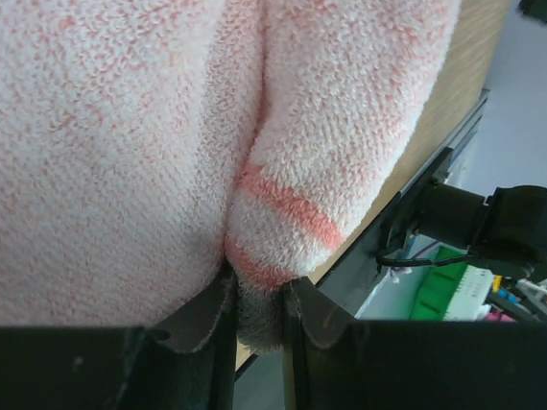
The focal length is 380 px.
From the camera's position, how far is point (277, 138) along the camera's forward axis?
0.107 meters

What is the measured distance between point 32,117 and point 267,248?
0.068 meters

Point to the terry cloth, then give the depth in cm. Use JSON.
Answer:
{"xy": [280, 175], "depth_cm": 10.7}

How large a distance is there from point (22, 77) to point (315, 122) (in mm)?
67

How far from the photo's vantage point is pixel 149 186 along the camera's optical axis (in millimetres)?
92

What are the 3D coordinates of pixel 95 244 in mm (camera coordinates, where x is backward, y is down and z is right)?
(-87, 9, -41)

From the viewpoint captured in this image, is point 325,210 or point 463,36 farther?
point 463,36

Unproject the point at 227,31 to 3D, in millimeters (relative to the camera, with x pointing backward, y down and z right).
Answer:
(-96, -44, -12)

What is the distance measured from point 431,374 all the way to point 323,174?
0.079 m

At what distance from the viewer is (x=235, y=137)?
112 millimetres

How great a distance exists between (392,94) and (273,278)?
63 millimetres

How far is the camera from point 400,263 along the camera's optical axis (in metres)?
0.402

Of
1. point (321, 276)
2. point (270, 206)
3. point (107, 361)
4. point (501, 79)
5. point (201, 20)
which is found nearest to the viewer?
point (107, 361)

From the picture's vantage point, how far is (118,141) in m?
0.081

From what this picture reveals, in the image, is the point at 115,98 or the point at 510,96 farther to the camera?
the point at 510,96

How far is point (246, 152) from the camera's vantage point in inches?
4.56

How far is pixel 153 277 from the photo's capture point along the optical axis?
106 mm

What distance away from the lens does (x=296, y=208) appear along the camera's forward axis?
10.9 cm
